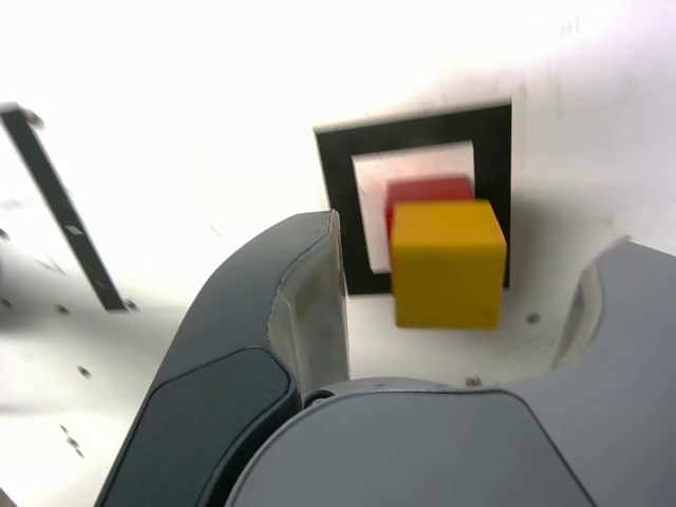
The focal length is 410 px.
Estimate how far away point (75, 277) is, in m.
0.30
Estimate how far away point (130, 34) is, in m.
0.21
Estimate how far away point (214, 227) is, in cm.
25.7
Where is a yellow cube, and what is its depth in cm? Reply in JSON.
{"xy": [449, 263], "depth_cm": 15.8}
